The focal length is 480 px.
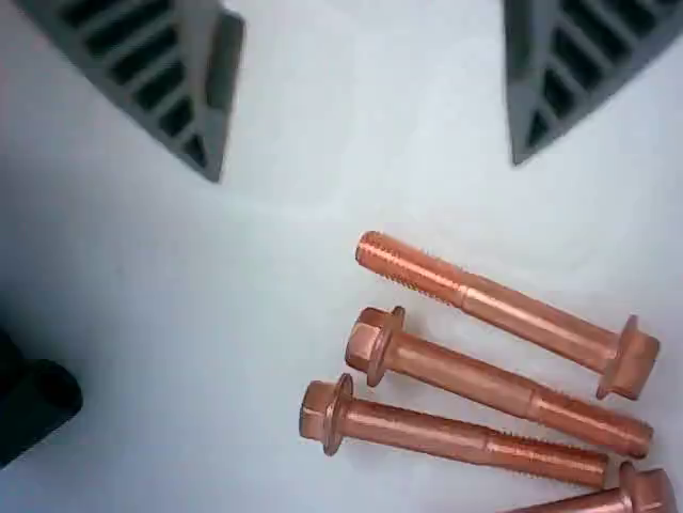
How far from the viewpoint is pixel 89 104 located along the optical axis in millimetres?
204

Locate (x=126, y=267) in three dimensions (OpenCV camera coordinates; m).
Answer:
(-0.091, 0.005, 0.205)

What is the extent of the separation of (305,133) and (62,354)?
139mm

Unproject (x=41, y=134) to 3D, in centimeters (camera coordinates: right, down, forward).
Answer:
(-12.5, -5.1, 20.2)

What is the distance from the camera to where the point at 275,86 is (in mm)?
211

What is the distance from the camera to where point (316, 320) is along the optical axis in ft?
0.696

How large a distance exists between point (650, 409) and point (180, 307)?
0.219 meters

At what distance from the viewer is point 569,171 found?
0.221 meters

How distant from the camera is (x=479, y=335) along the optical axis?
21.9cm

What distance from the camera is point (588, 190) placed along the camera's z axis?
22.2cm

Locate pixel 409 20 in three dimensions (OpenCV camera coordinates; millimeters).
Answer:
(30, -105, 215)

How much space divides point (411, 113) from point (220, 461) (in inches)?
6.81

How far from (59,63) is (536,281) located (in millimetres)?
227

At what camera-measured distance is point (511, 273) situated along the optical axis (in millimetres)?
220

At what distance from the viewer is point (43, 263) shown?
0.664 ft

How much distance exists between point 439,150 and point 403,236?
0.138 feet

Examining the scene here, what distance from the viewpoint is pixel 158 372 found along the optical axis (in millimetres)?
206

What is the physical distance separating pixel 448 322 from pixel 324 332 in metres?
0.056
